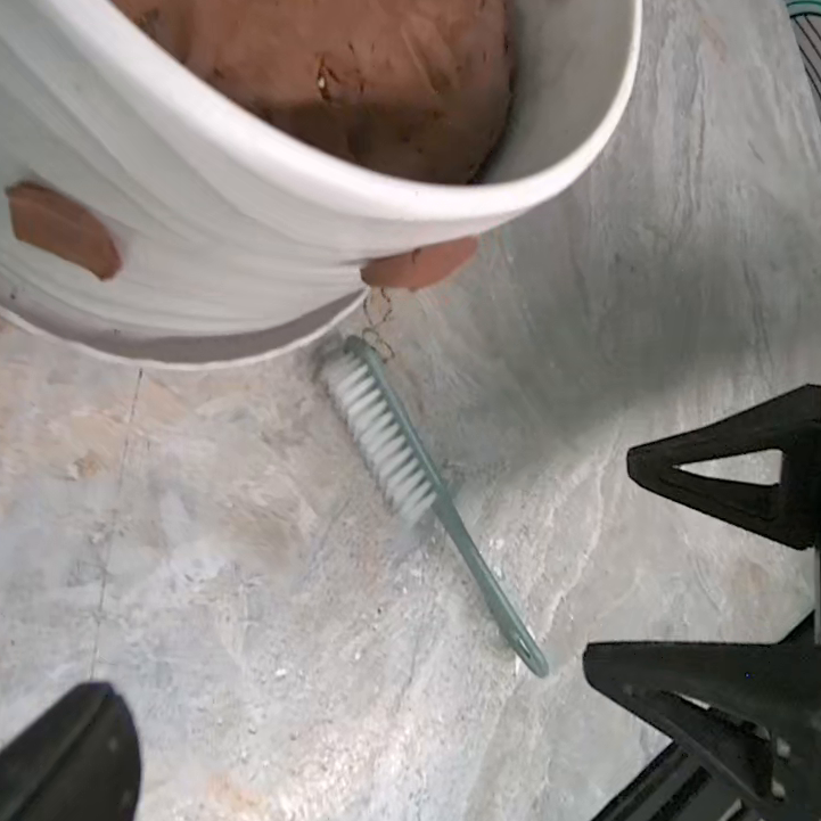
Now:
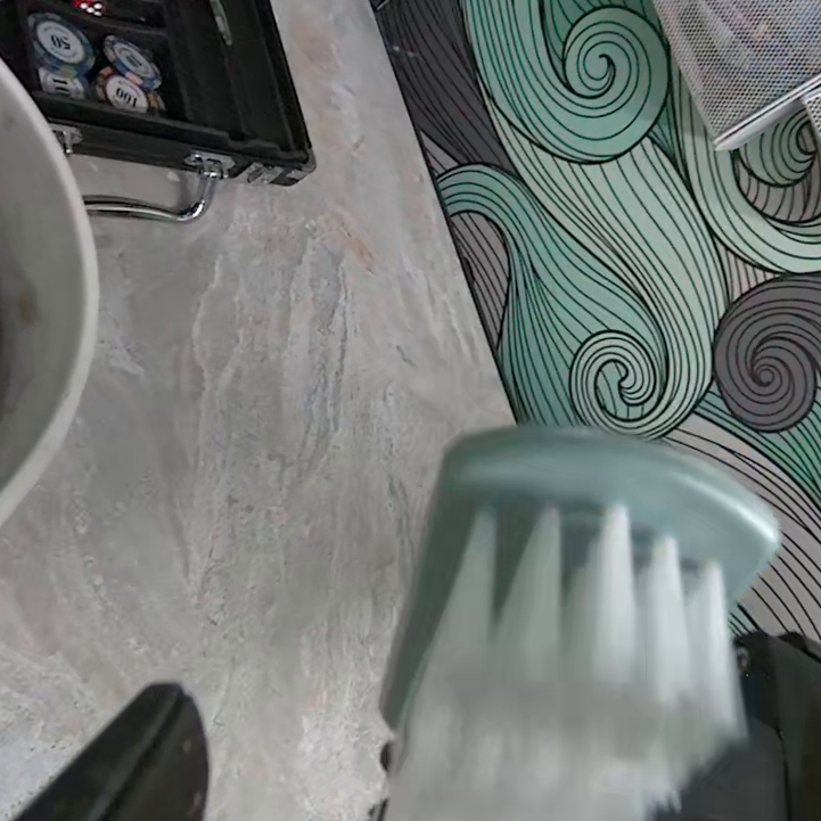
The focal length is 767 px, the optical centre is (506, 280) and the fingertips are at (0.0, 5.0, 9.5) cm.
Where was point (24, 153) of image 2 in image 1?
out of view
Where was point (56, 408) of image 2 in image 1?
[624, 64]
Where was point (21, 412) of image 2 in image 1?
[572, 78]
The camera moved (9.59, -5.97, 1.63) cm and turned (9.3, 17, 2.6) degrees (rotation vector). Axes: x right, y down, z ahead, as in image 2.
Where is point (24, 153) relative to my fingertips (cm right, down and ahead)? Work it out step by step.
In image 1: out of view, so can't triangulate
Depth by eye: about 25.7 cm
Right of the camera: about -16.2 cm
Down from the camera: about -4.0 cm
From the fingertips = (right, down, depth) - fingertips = (-16.2, -4.0, 25.7) - (0.0, 5.0, 9.5) = (-16.2, -9.0, 16.2) cm
Between the fingers? no
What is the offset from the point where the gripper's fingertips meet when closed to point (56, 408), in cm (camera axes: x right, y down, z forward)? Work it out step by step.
In image 1: (624, 64)
Lens distortion: small
With the camera's turn undone = (624, 64) rotated by (-9.3, -17, -2.6) degrees = (387, 195)
Disparity in x = 387 - 56 = 331 px
Pixels from centre = 387 - 506 = -119 px
Depth = (focal length * move right - pixels from centre * move ahead) / disparity = (767 * 9.59 - (-119) * 1.63) / 331 = (7355.53 - (-193.97)) / 331 = 7549.5 / 331 = 22.8 cm
Right of the camera: about -13.4 cm
Down from the camera: about 3.6 cm
From the fingertips = (right, down, depth) - fingertips = (-13.4, 3.6, 22.8) - (0.0, 5.0, 9.5) = (-13.4, -1.4, 13.3) cm
Between the fingers? no
